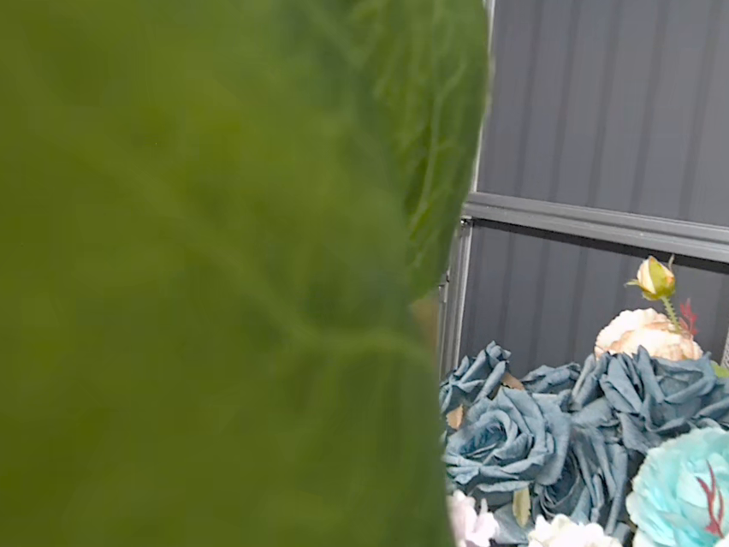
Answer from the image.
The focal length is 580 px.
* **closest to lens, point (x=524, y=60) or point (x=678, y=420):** point (x=678, y=420)
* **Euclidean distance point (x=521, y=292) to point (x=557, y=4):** 34.4 cm
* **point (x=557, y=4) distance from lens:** 69.5 cm
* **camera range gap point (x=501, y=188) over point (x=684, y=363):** 43.7 cm
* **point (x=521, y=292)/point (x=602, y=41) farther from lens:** point (x=521, y=292)
